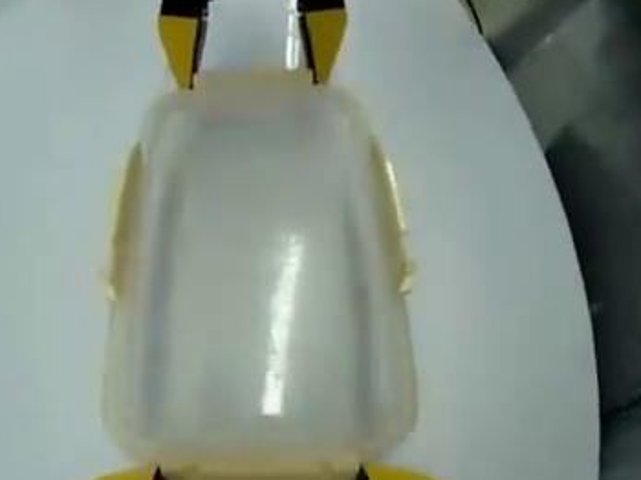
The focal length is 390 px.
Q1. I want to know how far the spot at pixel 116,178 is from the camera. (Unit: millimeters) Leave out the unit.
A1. 217

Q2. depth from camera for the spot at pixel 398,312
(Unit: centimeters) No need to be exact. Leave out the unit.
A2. 19

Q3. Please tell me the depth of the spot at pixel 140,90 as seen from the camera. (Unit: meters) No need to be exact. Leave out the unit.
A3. 0.26

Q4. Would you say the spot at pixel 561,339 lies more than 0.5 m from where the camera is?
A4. No

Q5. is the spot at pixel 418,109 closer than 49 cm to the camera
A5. Yes

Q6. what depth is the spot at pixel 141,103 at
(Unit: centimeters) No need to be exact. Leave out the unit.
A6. 25

